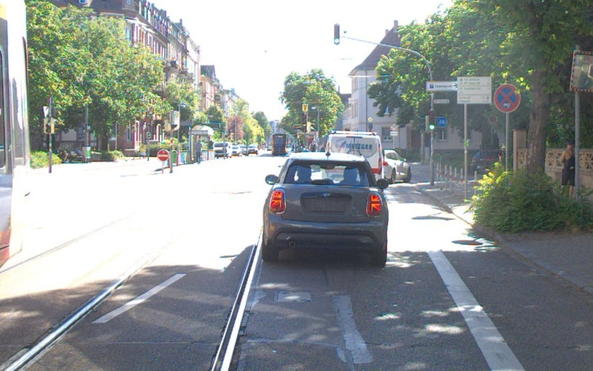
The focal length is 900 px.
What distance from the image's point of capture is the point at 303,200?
457 inches

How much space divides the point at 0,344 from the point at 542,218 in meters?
11.9

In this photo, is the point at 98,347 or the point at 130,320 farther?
the point at 130,320

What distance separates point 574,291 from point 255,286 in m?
3.70

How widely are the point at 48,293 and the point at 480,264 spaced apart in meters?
5.93

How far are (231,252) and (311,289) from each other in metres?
3.44

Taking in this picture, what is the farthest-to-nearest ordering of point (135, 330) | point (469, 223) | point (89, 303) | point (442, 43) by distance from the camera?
point (442, 43), point (469, 223), point (89, 303), point (135, 330)

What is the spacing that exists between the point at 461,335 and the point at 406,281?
3138mm

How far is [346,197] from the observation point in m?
11.6

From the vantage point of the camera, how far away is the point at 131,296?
9308 mm

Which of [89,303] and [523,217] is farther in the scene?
[523,217]

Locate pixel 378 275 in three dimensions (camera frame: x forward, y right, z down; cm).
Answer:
(1117, 102, 106)

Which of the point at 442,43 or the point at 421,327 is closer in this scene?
the point at 421,327

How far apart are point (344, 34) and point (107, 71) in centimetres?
4193

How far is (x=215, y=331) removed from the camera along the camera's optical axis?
7.60 meters

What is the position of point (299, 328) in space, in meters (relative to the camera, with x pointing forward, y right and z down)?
(7.63, 0.03, 1.14)

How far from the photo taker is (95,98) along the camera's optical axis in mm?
78201

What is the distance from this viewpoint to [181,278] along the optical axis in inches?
415

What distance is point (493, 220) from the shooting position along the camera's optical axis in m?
17.8

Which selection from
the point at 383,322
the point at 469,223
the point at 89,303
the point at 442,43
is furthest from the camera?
the point at 442,43

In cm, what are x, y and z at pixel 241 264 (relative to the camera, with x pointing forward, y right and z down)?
(1183, -71, 98)

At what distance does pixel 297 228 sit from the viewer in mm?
11496

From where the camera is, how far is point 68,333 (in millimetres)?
7544
